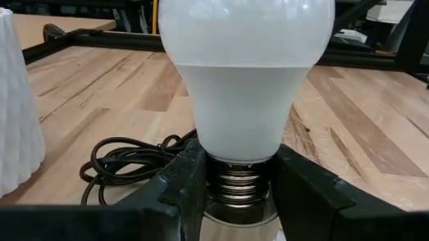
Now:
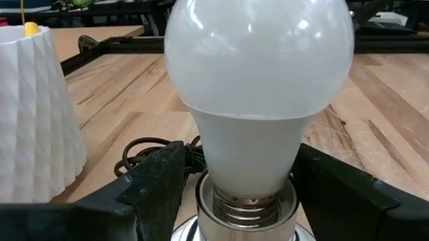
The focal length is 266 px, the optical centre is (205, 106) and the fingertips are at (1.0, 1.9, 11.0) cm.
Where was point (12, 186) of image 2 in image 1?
out of view
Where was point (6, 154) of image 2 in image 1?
out of view
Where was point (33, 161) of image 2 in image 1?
out of view
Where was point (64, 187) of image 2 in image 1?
[17, 184]
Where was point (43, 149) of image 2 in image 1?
out of view
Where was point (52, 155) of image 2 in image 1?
[5, 149]
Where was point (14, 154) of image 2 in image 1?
out of view
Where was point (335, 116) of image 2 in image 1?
[300, 123]
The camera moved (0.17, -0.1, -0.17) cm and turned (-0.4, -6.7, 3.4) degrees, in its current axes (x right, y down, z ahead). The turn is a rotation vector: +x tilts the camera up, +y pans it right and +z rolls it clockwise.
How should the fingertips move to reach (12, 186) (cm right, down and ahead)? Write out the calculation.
Same point in image 1: out of view, so can't triangulate
Depth by eye ≈ 17.5 cm
Right of the camera ≈ -12.9 cm
Down from the camera ≈ 5.3 cm
From the fingertips = (right, down, depth) - fingertips = (-12.9, 5.3, 17.5) - (1.0, 1.9, 11.0) = (-13.9, 3.4, 6.5) cm
Would the fingertips close on that exact spot? no
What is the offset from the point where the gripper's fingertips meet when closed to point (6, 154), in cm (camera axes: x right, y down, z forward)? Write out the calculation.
Same point in image 1: out of view, so can't triangulate
Depth by eye ≈ 16.7 cm
Right of the camera ≈ -12.7 cm
Down from the camera ≈ 3.0 cm
From the fingertips = (right, down, depth) - fingertips = (-12.7, 3.0, 16.7) - (1.0, 1.9, 11.0) = (-13.7, 1.1, 5.7) cm
Would the fingertips close on that exact spot? no
